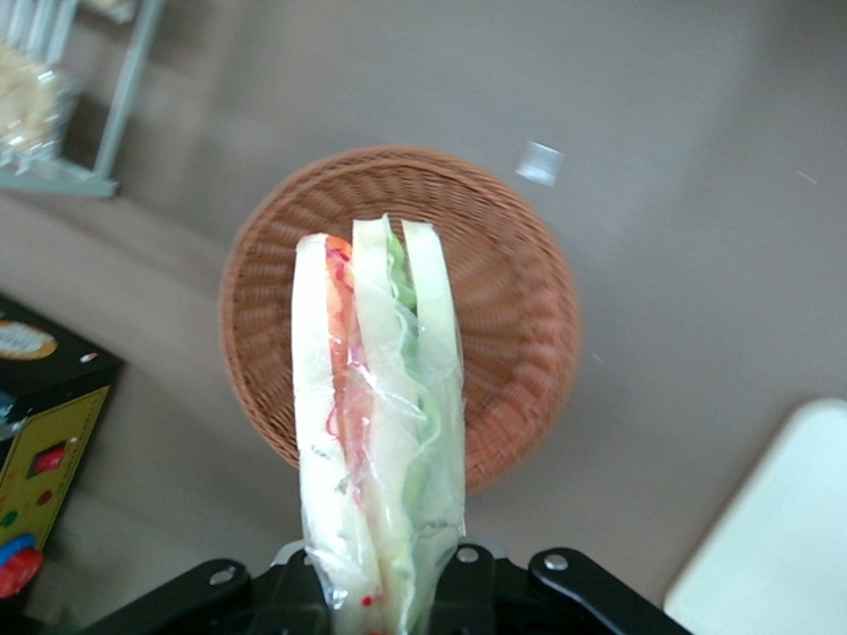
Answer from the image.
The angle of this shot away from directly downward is 10 deg.
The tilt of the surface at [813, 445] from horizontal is 1 deg.
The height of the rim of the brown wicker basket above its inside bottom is 5 centimeters.
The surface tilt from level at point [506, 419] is 58 deg.
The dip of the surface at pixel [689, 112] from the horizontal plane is 0 deg.
